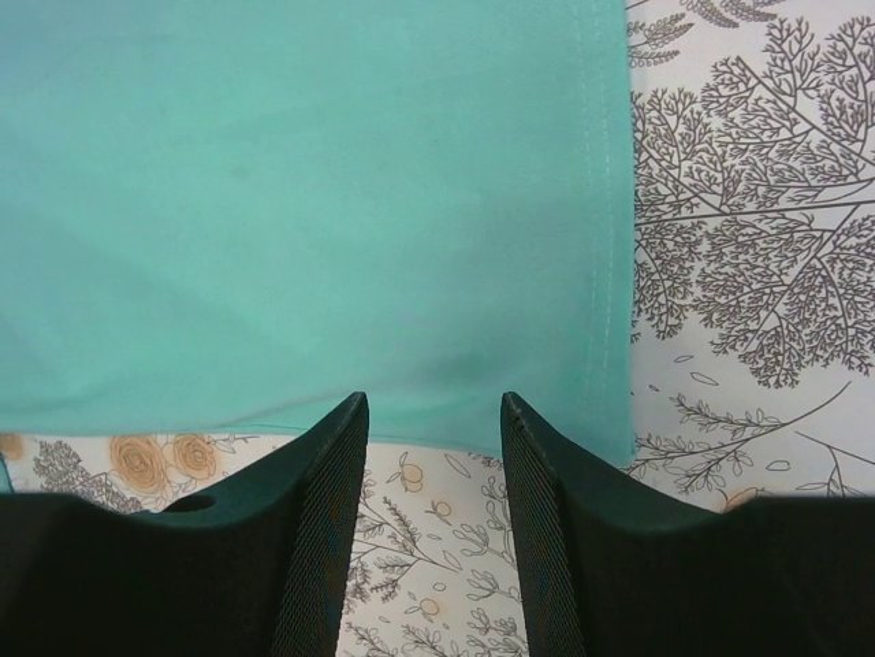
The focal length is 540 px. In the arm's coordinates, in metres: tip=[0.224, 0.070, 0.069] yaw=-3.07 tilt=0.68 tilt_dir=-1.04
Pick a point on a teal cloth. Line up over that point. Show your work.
Teal cloth: pixel (278, 205)
Going straight down, the gripper lands at: (487, 346)
Offset right in the picture ≈ -0.089 m
Offset up in the picture ≈ 0.050 m
Picture right, in the arm's axes = (cos(yaw), sin(yaw)) = (cos(-3.07), sin(-3.07)) = (-0.997, -0.072)
Picture up, in the arm's axes = (-sin(yaw), cos(yaw)) = (0.072, -0.997)
Move = offset right × picture right + offset up × picture up = -0.089 × (-0.997, -0.072) + 0.050 × (0.072, -0.997) = (0.092, -0.043) m
New position = tip + move = (0.224, 0.070) + (0.092, -0.043) = (0.316, 0.027) m
Length of the move = √(0.092² + (-0.043)²) = 0.102 m
Already lined up (within 0.02 m)? 0.102 ≥ 0.02, so no
